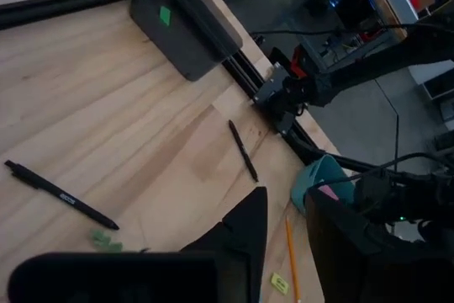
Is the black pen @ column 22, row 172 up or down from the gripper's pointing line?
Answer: down
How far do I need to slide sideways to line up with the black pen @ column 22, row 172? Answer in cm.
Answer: 29.1 to the left
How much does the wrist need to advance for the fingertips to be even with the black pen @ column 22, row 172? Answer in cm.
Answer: 18.8
